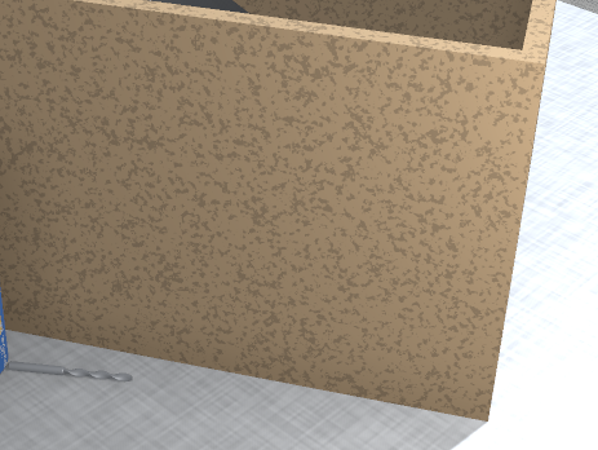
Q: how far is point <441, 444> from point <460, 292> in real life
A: approximately 8.7 centimeters
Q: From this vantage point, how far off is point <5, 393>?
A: approximately 69.1 centimeters
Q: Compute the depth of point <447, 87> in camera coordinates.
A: approximately 58.2 centimeters
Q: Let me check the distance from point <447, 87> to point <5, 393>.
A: approximately 30.3 centimeters
